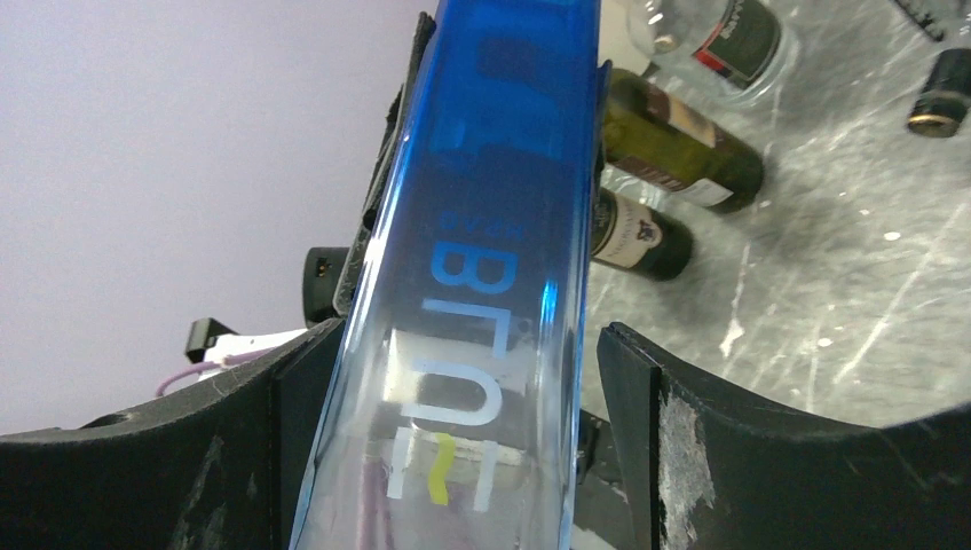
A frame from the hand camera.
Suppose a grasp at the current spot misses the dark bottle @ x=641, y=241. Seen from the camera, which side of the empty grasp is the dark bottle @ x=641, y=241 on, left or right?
Right.

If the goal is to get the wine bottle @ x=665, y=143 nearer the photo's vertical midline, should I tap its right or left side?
Right.

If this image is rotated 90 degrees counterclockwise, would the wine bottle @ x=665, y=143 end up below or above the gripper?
Above.

